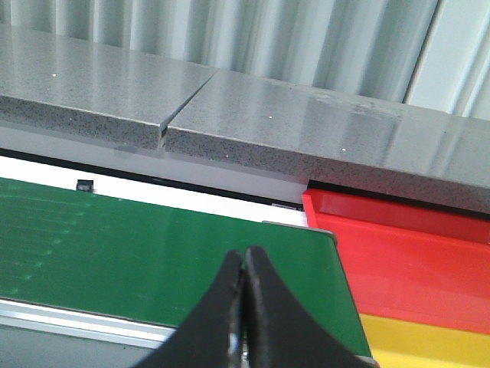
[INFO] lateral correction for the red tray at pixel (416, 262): 21.9 centimetres to the right.
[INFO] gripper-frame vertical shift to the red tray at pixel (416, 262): 20.8 centimetres down.
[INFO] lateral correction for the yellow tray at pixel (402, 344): 14.1 centimetres to the right.
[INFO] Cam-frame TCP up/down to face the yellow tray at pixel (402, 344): Down.
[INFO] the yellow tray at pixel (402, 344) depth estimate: 34.5 centimetres.
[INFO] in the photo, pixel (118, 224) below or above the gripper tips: Above.
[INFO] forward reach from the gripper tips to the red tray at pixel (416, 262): 32.6 centimetres.
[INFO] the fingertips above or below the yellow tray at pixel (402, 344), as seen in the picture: Above.
